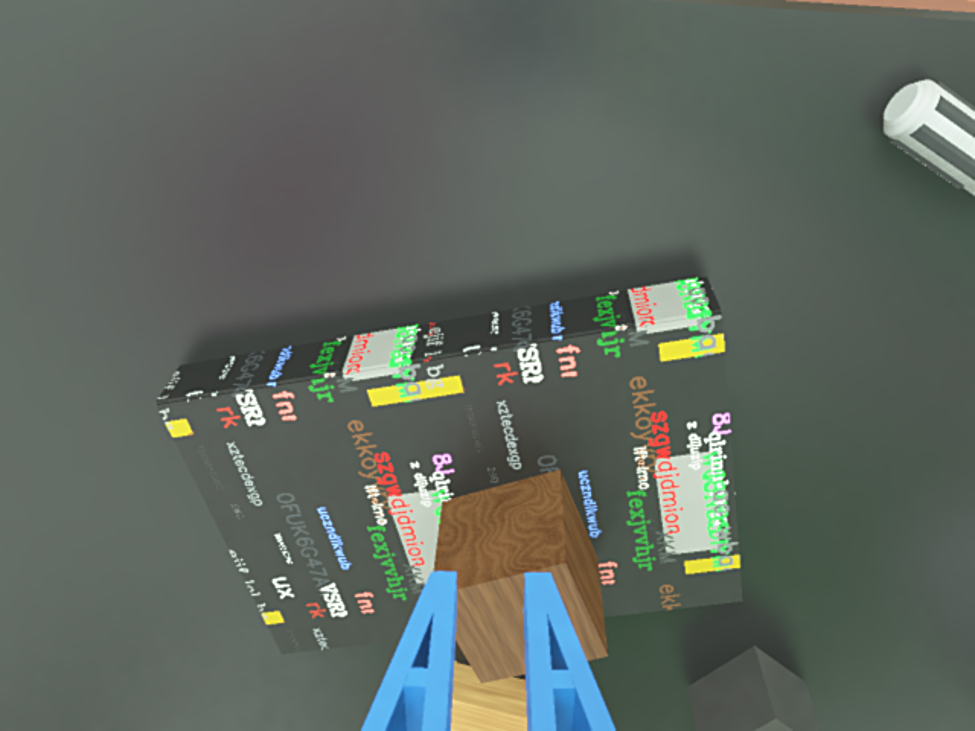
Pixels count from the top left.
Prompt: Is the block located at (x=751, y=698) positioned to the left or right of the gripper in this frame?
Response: Hmm, right.

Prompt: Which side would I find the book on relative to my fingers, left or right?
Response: Should be left.

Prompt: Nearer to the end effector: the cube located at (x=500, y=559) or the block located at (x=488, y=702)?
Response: Nearer: the cube

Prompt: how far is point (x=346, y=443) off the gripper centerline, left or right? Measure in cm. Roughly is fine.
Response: For point (x=346, y=443): 5 cm left.

